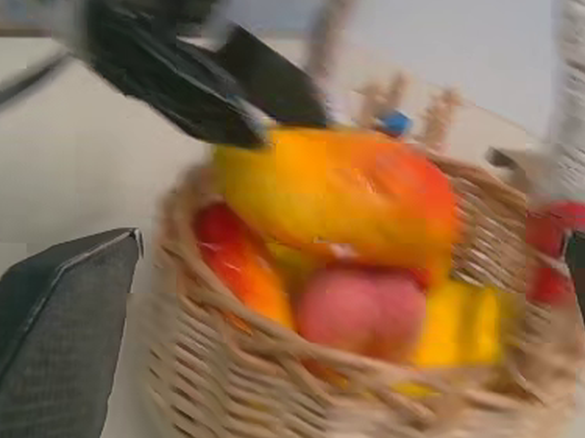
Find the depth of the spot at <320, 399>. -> 18.8 cm
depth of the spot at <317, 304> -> 25.8 cm
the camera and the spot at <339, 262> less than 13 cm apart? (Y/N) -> N
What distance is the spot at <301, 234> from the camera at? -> 24.5 cm
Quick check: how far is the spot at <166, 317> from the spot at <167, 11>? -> 11.3 cm
